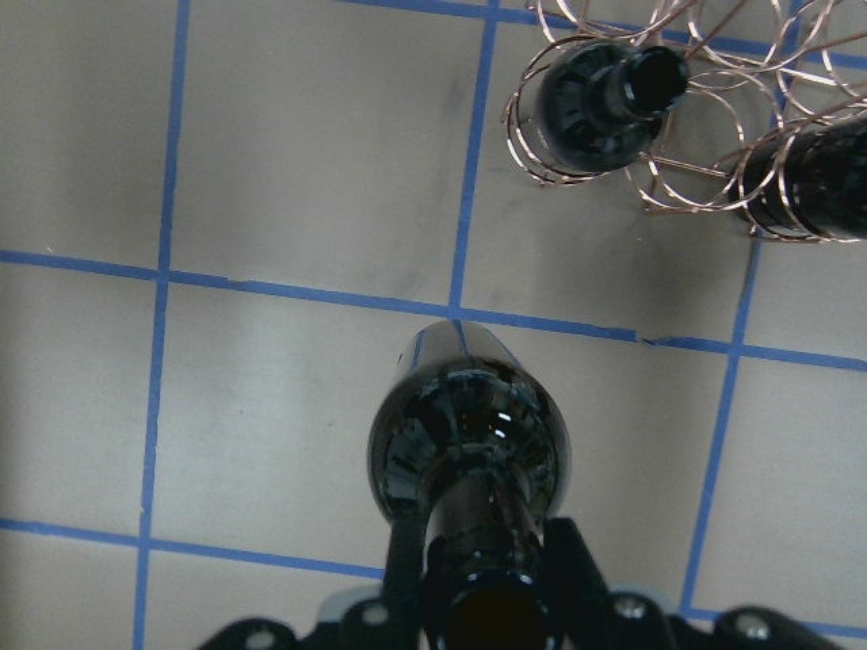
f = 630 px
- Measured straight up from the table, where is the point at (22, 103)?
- It's 0.0 centimetres up.
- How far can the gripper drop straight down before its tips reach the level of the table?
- The tips are 36.9 centimetres up.
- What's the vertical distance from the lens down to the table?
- The camera is at 51.9 centimetres.
